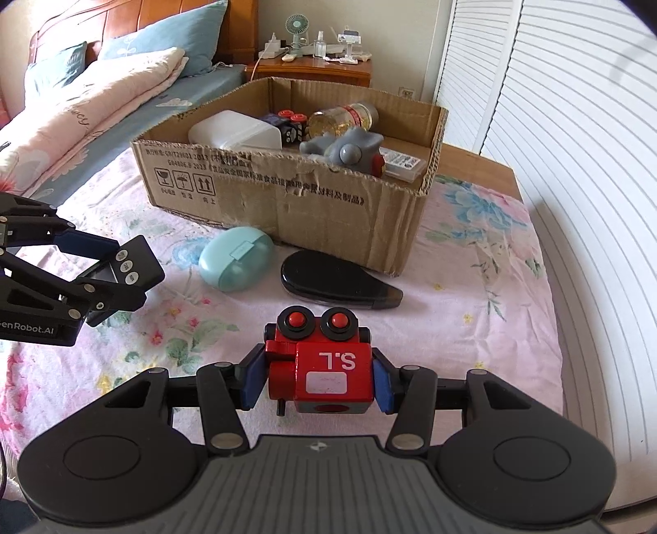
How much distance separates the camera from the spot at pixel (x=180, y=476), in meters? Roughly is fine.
I'd say 0.04m.
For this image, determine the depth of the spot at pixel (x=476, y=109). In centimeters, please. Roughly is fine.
Its depth is about 72cm.
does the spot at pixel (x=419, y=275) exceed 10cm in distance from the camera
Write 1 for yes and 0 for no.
1
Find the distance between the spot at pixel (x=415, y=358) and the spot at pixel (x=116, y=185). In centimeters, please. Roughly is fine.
It's about 37cm.
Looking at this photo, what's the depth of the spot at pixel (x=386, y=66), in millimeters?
Looks like 1163mm.
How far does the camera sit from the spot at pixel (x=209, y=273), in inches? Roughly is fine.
8in from the camera.
